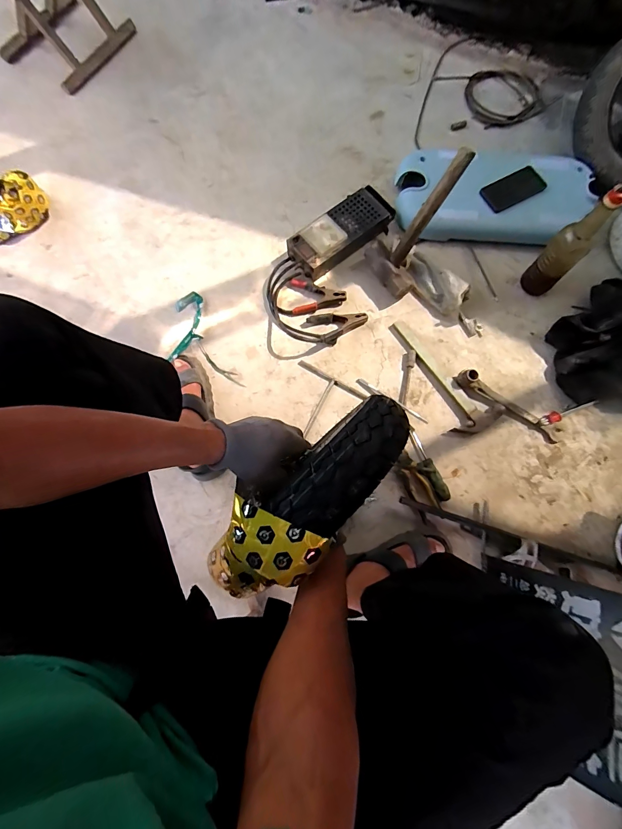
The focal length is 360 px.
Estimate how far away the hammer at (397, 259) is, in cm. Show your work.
Opposite edges: (474, 153), (373, 271)
Physical size parallel to the image plane ≈ 34.7 cm
Size in the image = sqrt((474 - 373)^2 + (271 - 153)^2) = 155 px
Depth = focal length * physical size / size in the image = 360 * 34.7 / 155 = 80.6 cm
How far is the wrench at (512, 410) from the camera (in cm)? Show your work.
Opposite edges: (459, 372), (554, 444)
Physical size parallel to the image plane ≈ 27.5 cm
Size in the image = sqrt((554 - 459)^2 + (444 - 372)^2) = 119 px
Depth = focal length * physical size / size in the image = 360 * 27.5 / 119 = 83.2 cm
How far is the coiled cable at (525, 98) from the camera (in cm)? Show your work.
Opposite edges: (464, 99), (543, 100)
Physical size parallel to the image plane ≈ 24.3 cm
Size in the image = sqrt((543 - 464)^2 + (100 - 99)^2) = 79 px
Depth = focal length * physical size / size in the image = 360 * 24.3 / 79 = 110.7 cm
